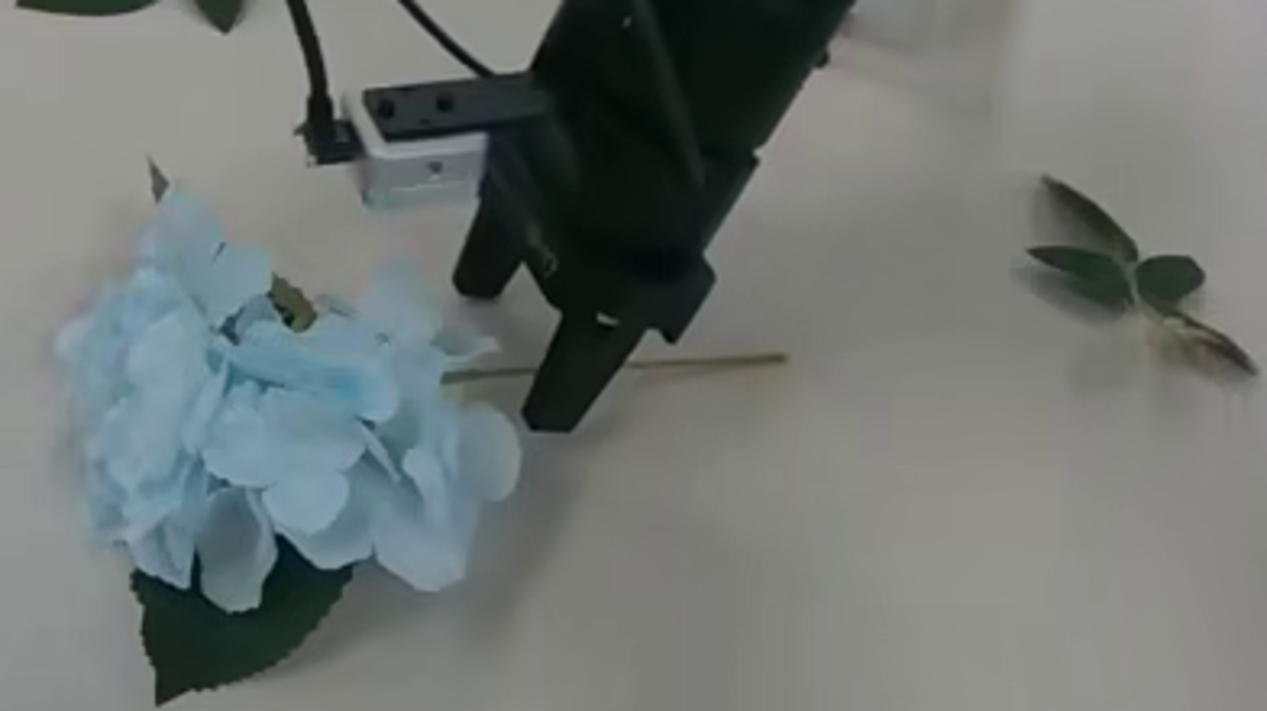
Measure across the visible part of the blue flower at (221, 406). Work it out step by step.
Real size ≈ 15.7 cm
Opposite edges: (59, 347), (484, 503)
Size in pixels = √((484 − 59)² + (503 − 347)²) = 453 px
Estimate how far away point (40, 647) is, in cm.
40.5
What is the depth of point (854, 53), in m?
0.737
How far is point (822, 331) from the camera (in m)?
0.580
